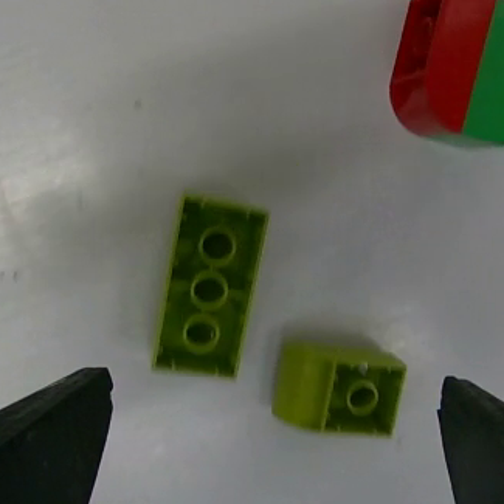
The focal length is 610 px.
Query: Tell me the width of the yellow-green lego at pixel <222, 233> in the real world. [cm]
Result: I'd put it at 3.1 centimetres.
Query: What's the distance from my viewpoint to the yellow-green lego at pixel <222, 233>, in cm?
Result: It's about 21.9 centimetres away.
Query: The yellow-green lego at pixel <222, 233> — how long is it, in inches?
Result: 2.5 inches or so.
